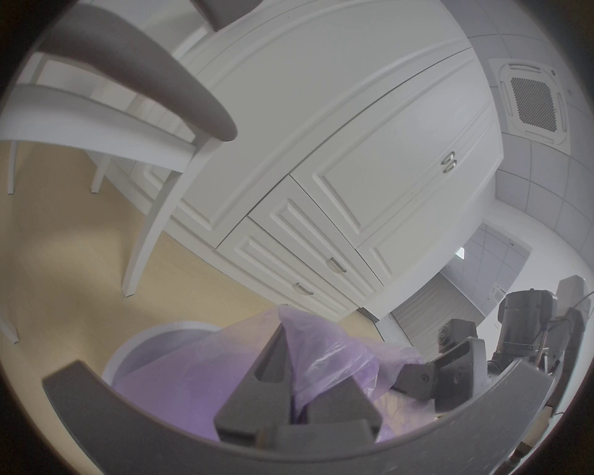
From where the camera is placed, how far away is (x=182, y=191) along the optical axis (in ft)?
0.655

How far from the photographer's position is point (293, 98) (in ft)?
1.156

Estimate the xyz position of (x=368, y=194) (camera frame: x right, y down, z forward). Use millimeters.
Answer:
(253, -154, 531)

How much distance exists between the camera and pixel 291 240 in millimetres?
564

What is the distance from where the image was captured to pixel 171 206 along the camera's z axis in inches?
8.01

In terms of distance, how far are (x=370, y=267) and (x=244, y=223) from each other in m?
0.585

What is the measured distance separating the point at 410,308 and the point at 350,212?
6.875m

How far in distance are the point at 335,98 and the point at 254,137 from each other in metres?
0.261

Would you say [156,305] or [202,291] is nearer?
[156,305]

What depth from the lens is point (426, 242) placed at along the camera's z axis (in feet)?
2.336

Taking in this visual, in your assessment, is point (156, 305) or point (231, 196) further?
point (231, 196)

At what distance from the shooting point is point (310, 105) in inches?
14.49

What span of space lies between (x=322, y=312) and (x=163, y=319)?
2.362 feet

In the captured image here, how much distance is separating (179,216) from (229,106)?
37.0 cm

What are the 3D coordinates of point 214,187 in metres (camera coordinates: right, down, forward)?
(-0.246, -0.153, 0.437)

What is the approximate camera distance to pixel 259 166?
1.421 ft

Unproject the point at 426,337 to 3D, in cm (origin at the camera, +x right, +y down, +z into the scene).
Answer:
(455.9, 350.6, 409.9)

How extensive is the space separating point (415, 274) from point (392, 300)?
0.478 meters

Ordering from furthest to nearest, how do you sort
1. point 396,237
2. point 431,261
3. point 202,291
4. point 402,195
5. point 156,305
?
point 431,261
point 396,237
point 402,195
point 202,291
point 156,305

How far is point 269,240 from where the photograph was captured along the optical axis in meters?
0.554

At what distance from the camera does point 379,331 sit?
1993mm

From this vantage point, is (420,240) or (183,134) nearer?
(183,134)

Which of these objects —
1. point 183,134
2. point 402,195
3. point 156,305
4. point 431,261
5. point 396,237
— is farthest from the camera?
point 431,261
